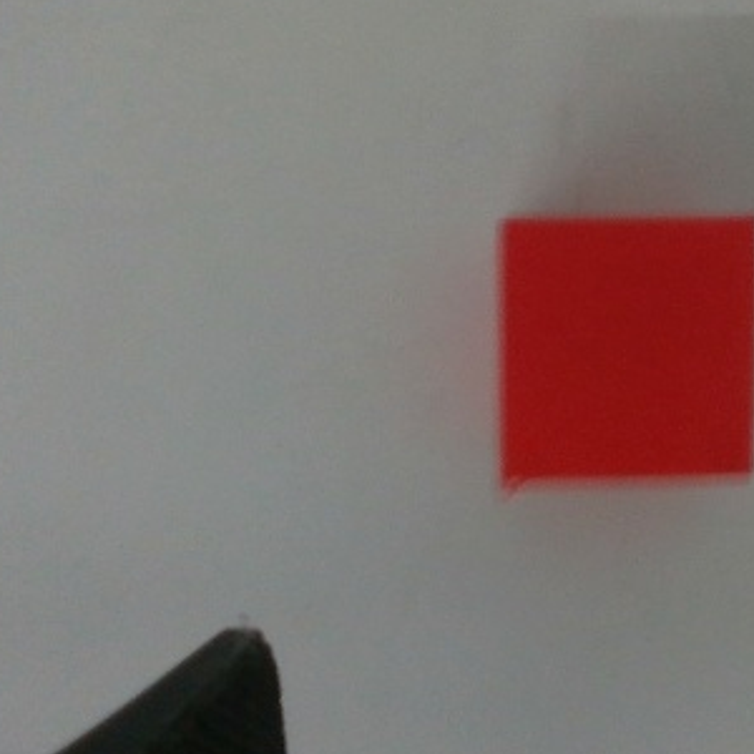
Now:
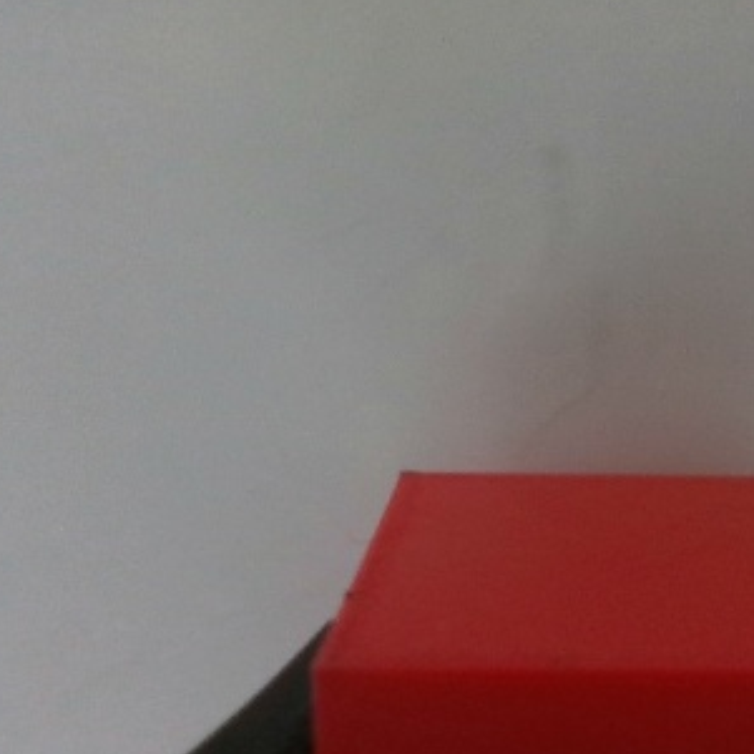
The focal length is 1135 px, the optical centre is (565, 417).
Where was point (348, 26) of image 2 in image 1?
[431, 34]
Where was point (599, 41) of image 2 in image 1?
[565, 48]
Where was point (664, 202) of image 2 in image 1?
[598, 136]
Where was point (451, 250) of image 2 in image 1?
[480, 157]
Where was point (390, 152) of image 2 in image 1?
[450, 102]
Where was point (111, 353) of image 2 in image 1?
[287, 207]
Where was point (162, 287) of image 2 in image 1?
[318, 171]
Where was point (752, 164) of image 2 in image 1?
[646, 118]
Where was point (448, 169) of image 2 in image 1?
[481, 113]
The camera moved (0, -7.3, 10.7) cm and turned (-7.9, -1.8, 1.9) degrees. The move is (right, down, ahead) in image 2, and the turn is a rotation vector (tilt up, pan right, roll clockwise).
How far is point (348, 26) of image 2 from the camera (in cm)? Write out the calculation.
Same point in image 1: (431, 34)
Lens distortion: small
With the camera's turn undone = (431, 34) rotated by (7.9, 1.8, -1.9) degrees = (444, -144)
Disparity in y = -144 - 26 = -170 px
Pixels from centre = -144 - 417 = -561 px
Depth = (focal length · move down - pixels from centre · move ahead) / disparity = (1135 · (-7.3) - (-561) · 10.7) / (-170) = (-8285.5 - (-6002.7)) / (-170) = -2282.8 / (-170) = 13.4 cm
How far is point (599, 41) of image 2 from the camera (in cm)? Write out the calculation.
Same point in image 1: (565, 48)
Lens distortion: small
With the camera's turn undone = (565, 48) rotated by (7.9, 1.8, -1.9) degrees = (586, -135)
Disparity in y = -135 - 41 = -176 px
Pixels from centre = -135 - 417 = -552 px
Depth = (focal length · move down - pixels from centre · move ahead) / disparity = (1135 · (-7.3) - (-552) · 10.7) / (-176) = (-8285.5 - (-5906.4)) / (-176) = -2379.1 / (-176) = 13.5 cm
